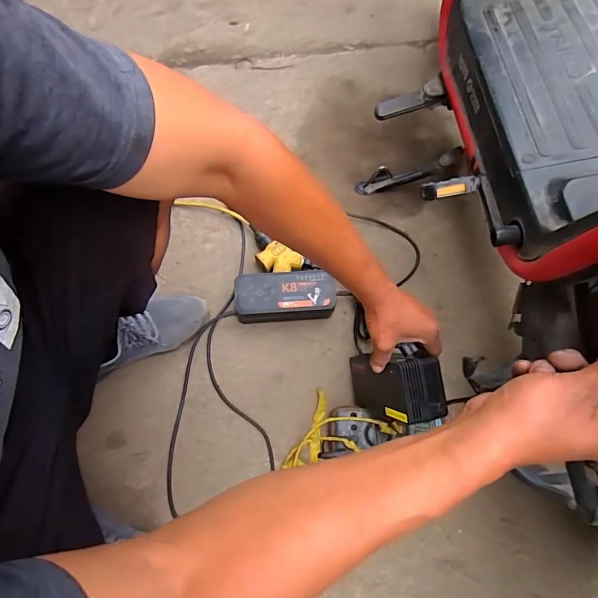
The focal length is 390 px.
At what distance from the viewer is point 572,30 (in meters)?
0.557

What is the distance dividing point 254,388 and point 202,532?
388 millimetres

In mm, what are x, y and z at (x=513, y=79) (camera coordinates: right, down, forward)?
(298, -308, 559)

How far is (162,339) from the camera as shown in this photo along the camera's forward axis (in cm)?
64.3

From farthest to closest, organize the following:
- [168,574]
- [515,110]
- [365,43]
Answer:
1. [365,43]
2. [515,110]
3. [168,574]

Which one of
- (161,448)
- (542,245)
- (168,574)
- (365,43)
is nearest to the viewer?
(168,574)

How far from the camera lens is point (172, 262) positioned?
2.419ft

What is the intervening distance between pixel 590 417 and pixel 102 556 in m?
0.338

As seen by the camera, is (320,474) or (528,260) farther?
(528,260)

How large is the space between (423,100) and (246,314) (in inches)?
19.57

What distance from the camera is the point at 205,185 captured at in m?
0.329

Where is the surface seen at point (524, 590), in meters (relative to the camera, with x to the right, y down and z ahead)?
(0.319, 0.414, 0.571)

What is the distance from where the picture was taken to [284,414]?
2.141 ft

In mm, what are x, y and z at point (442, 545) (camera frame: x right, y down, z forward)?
(213, 368, 595)

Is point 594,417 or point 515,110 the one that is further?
point 515,110

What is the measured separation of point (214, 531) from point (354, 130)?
32.46 inches

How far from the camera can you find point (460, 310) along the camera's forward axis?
2.414 ft

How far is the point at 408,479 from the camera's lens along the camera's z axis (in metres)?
0.277

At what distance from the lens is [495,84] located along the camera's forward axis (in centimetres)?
56.0

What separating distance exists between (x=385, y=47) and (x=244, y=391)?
0.881 metres

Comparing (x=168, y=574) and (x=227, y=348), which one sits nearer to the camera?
(x=168, y=574)

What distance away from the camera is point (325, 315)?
69.9 cm

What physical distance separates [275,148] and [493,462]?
0.944ft
